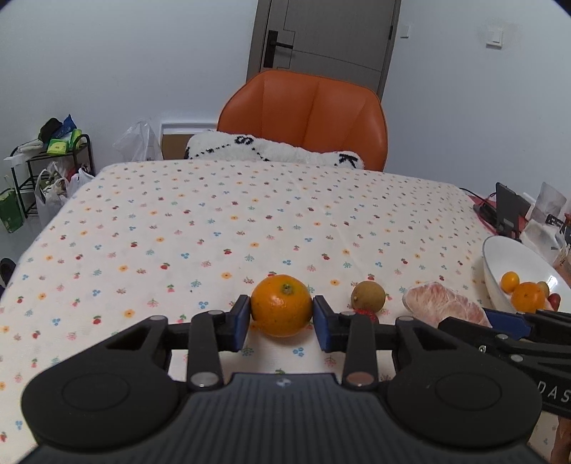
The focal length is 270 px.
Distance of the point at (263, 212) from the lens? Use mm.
That's 289 mm.
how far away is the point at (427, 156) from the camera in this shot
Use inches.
The camera is 46.6 in from the point at (427, 156).
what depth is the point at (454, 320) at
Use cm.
Roughly 13.7 cm.
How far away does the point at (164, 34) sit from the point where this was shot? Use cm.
Looks like 104.5 cm.
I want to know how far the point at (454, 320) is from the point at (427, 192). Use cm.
36.4 cm or so.
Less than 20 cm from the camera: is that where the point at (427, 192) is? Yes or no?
No
